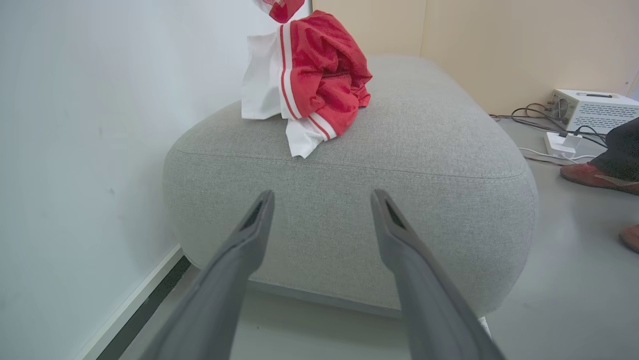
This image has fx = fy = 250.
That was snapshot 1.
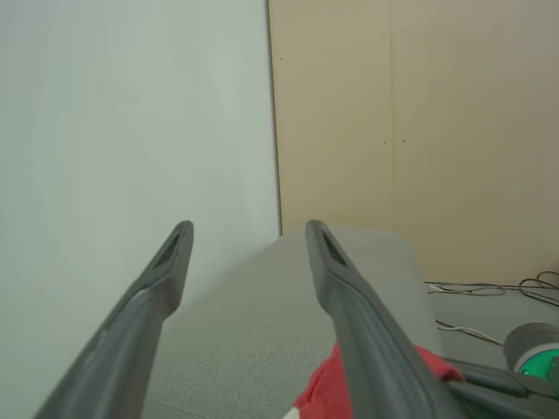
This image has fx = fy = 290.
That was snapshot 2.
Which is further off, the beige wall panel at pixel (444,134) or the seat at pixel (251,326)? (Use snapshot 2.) beige wall panel
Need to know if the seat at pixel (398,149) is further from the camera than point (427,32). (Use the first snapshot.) No.
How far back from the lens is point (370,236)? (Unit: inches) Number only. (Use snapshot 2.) 43.5
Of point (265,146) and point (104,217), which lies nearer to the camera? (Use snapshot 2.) point (104,217)
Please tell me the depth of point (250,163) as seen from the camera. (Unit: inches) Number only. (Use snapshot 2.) 46.1
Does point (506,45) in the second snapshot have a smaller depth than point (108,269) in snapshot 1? No.
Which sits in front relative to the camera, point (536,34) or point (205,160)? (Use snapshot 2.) point (205,160)
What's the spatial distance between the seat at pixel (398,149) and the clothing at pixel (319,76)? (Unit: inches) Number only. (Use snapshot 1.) 5.6
